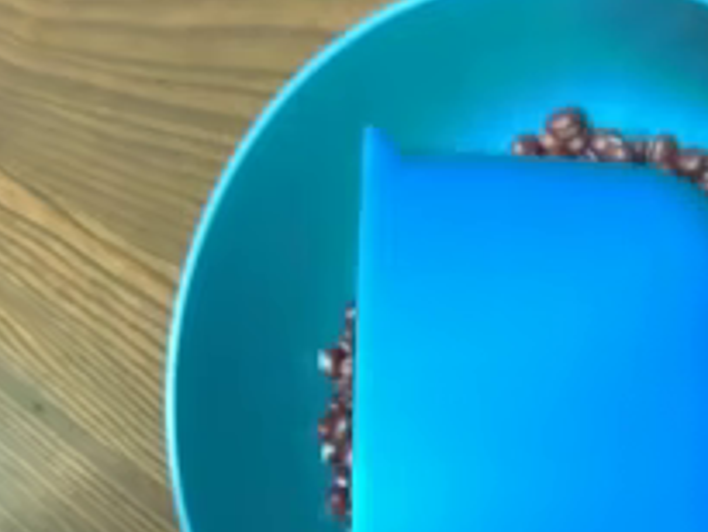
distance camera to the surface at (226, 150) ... 39 cm.
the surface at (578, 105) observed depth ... 26 cm.
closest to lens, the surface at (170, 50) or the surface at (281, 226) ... The surface at (281, 226).
